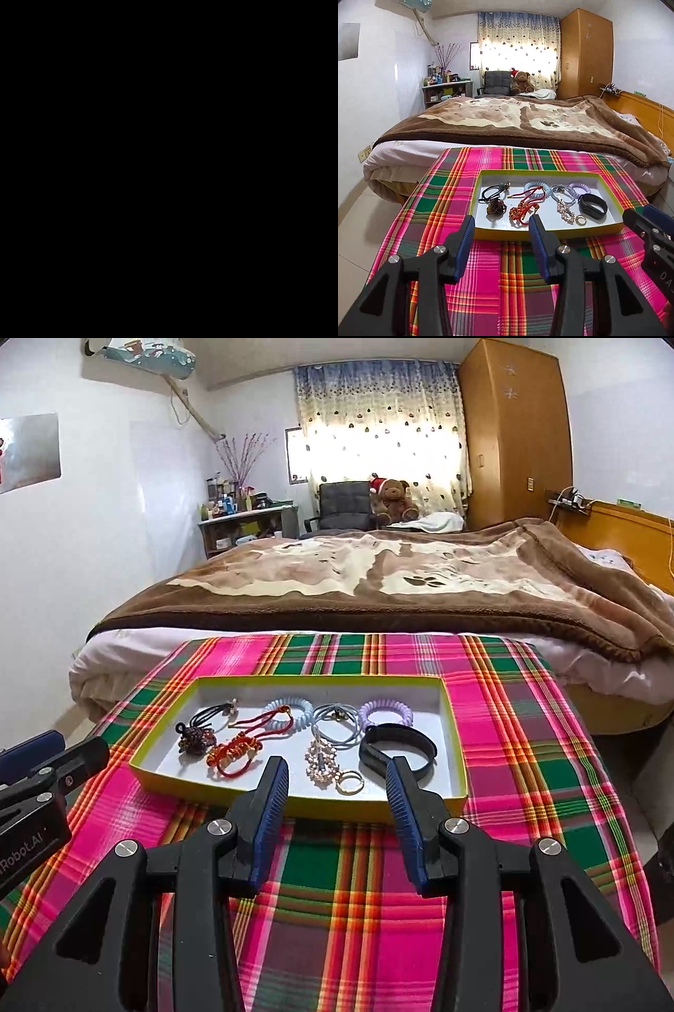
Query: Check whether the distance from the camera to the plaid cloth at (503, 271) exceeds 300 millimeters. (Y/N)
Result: N
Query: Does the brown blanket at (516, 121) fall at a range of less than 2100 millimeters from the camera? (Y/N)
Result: Y
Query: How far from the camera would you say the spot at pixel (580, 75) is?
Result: approximately 1646 millimeters
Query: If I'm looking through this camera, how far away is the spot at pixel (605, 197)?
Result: approximately 298 millimeters
